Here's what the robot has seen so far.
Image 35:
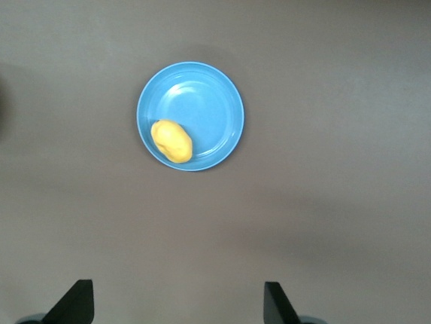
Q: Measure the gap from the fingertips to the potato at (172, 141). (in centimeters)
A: approx. 37.8 centimetres
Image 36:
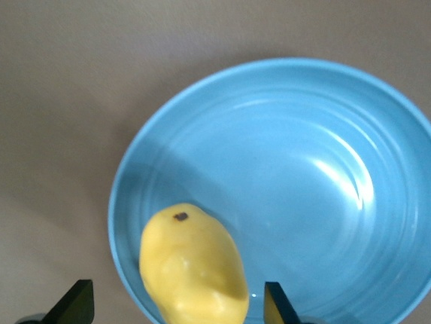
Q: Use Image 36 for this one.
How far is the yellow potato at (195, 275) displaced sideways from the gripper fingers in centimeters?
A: right 0.8 centimetres
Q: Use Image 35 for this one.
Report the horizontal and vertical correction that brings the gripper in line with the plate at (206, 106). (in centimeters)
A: right 2.6 centimetres, up 15.8 centimetres
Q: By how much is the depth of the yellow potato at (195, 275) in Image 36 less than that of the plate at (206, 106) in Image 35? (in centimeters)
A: 41.3 centimetres
